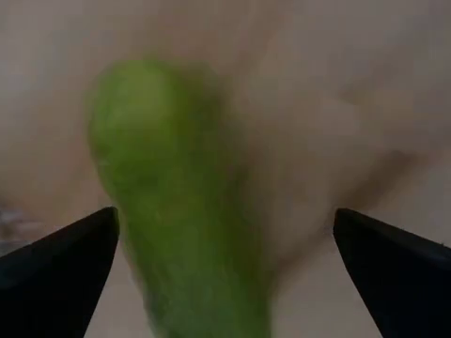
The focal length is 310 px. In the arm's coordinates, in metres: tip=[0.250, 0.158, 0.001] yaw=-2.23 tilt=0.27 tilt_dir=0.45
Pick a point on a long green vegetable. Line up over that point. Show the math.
Long green vegetable: pixel (175, 216)
Going straight down, the gripper lands at: (235, 219)
Offset right in the picture ≈ -0.021 m
Offset up in the picture ≈ 0.001 m
Picture right, in the arm's axes = (cos(yaw), sin(yaw)) = (cos(-2.23), sin(-2.23)) = (-0.612, -0.790)
Picture up, in the arm's axes = (-sin(yaw), cos(yaw)) = (0.790, -0.612)
Move = offset right · picture right + offset up · picture up = -0.021 · (-0.612, -0.790) + 0.001 · (0.790, -0.612) = (0.014, 0.016) m
Target = tip + move = (0.250, 0.158) + (0.014, 0.016) = (0.264, 0.174) m
Length of the move = √(0.014² + 0.016²) = 0.021 m
Lined up before moving (within 0.02 m)? 0.021 ≥ 0.02, so no
